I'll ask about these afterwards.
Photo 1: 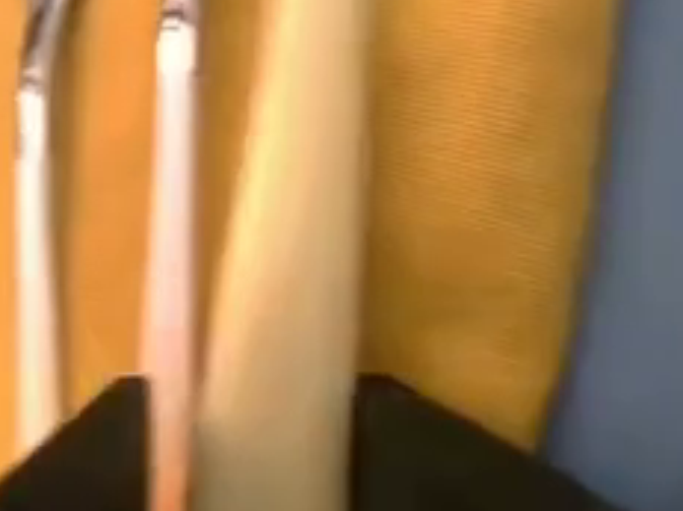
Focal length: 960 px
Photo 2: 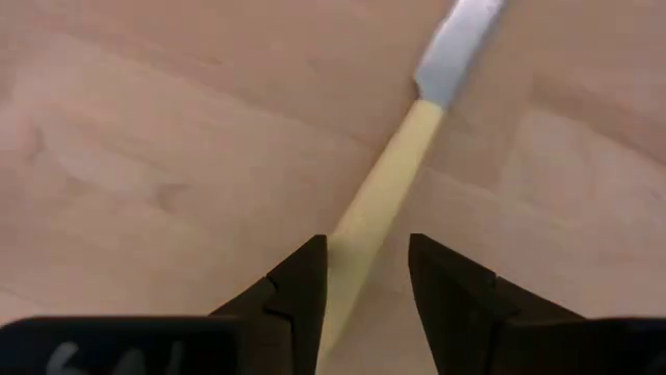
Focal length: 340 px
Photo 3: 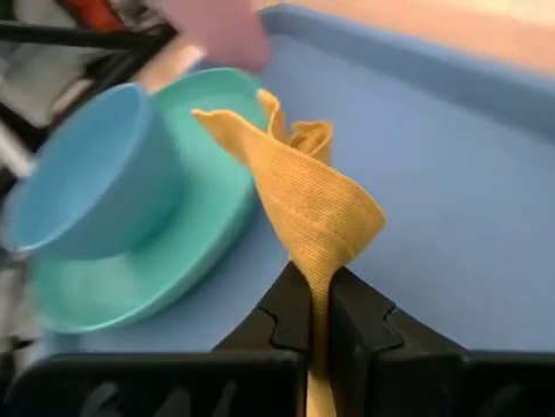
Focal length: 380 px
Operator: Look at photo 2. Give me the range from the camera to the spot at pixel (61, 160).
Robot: 0.113 m.
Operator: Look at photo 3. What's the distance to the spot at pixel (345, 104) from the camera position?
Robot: 0.275 m.
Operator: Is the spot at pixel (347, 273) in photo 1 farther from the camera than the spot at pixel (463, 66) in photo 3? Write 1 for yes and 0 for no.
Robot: 0
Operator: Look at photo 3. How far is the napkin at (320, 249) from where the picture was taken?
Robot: 0.090 m.
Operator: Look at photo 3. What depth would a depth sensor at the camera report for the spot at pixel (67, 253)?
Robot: 0.241 m.
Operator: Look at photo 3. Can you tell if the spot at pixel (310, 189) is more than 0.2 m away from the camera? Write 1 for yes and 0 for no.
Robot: 0
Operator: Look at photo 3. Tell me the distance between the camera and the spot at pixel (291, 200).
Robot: 0.093 m.
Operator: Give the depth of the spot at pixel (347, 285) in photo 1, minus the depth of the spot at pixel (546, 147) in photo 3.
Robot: -0.088 m.
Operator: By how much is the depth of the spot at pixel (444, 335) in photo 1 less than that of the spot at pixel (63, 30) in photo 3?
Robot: 0.395 m.
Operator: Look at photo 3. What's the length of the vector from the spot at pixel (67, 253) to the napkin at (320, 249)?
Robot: 0.212 m.
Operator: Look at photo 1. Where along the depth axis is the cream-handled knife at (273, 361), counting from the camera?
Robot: 0.092 m.
